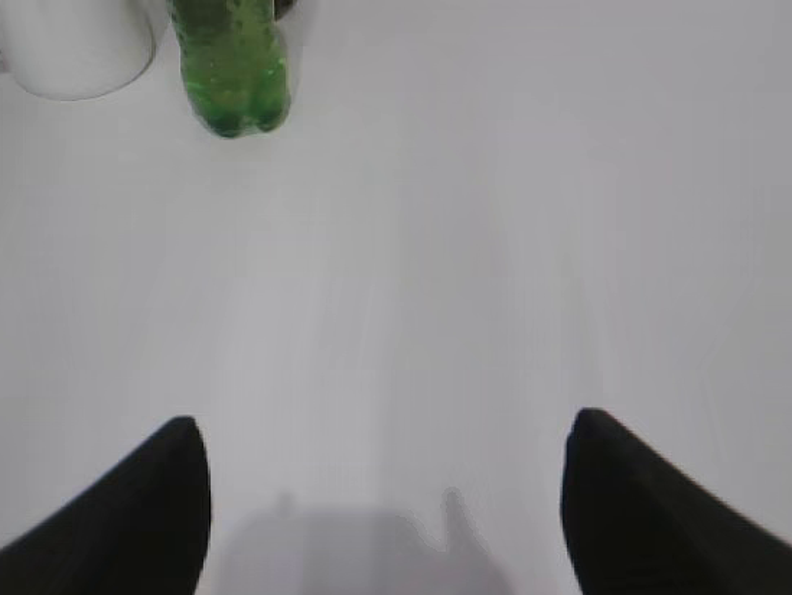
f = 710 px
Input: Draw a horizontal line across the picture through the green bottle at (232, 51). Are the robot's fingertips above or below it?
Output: below
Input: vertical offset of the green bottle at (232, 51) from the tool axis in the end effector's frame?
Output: up by 0.048 m
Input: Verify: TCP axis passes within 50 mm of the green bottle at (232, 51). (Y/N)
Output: N
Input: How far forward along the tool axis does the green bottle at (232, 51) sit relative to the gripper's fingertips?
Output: 0.290 m
